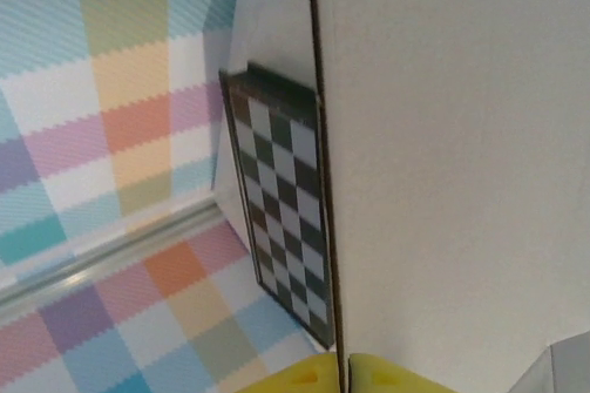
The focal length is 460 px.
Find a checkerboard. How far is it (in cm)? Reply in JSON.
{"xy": [273, 113], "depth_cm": 48.6}
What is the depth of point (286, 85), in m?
0.500
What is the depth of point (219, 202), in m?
0.866
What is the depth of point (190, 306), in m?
0.824
